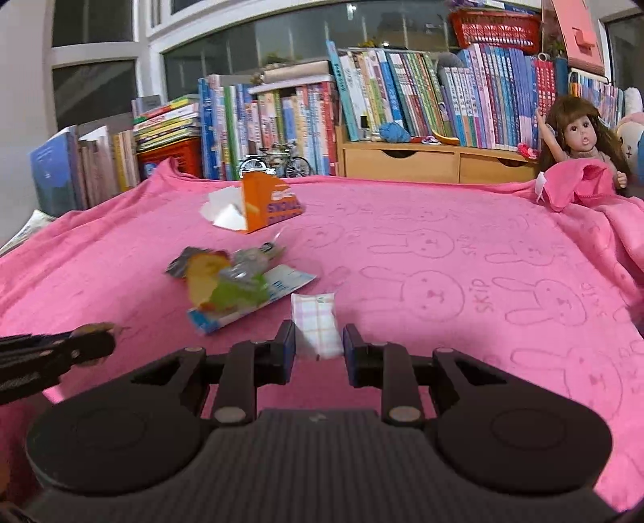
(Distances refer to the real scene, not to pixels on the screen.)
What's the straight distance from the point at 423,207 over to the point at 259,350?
42.4 cm

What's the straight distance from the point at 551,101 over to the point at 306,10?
74.3 cm

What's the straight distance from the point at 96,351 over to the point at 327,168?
59.7 cm

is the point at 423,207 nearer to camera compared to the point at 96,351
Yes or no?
No

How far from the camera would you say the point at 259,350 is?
9.3 cm

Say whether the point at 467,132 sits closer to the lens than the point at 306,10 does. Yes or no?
Yes

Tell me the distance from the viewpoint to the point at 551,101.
42.4 cm

